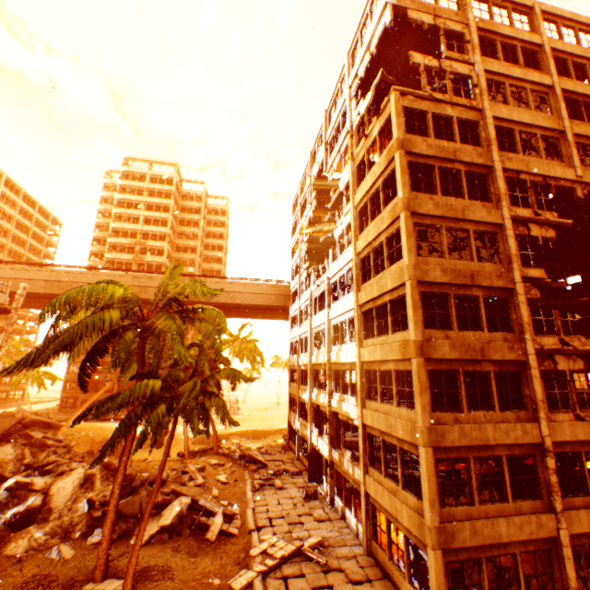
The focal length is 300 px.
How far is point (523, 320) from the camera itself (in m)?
12.2

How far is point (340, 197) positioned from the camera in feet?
71.3

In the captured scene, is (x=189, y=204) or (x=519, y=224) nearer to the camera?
(x=519, y=224)

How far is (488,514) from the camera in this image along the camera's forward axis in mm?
10164

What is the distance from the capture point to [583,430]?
38.0 feet

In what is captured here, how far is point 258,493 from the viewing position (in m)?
20.0

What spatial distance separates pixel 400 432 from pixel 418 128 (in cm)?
1530

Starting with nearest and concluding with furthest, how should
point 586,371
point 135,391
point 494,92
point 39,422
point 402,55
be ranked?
point 135,391, point 494,92, point 402,55, point 586,371, point 39,422

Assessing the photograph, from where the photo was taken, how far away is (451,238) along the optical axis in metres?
15.4

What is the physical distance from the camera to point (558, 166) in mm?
15164

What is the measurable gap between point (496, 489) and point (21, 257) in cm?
8635

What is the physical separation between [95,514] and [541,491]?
19.6 meters

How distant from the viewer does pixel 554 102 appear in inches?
641

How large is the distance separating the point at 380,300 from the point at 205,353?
8.23m

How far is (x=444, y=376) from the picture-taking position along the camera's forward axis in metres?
21.8

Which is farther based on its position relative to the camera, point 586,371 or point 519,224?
point 586,371

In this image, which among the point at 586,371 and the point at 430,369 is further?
the point at 586,371

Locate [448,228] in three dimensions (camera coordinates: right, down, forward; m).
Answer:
(6.67, -2.91, 12.83)

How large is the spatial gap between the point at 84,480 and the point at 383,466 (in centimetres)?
1666

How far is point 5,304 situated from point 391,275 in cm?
3120

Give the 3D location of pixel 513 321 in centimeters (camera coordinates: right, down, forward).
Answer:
(913, 110, 1230)

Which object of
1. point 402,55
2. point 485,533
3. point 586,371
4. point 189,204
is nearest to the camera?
point 485,533

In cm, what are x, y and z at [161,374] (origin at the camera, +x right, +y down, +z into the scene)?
(-484, 290, 1071)
